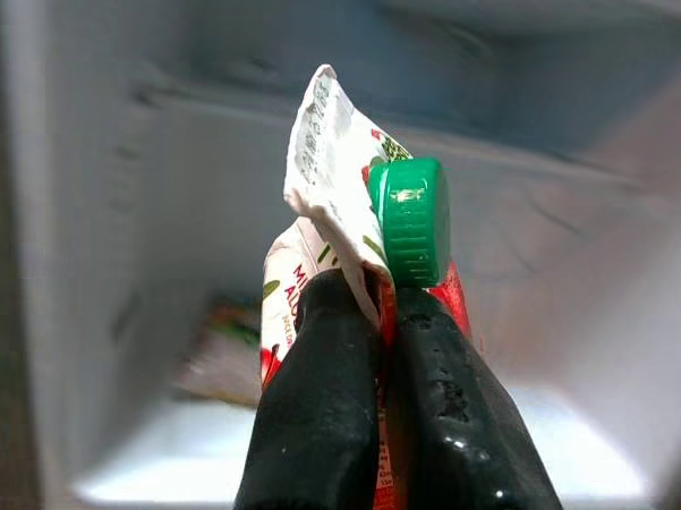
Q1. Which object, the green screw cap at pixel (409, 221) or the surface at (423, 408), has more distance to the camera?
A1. the green screw cap at pixel (409, 221)

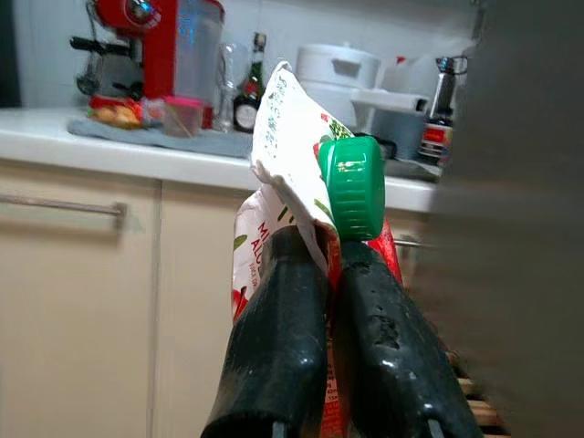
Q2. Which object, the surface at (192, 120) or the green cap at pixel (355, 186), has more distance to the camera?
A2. the surface at (192, 120)

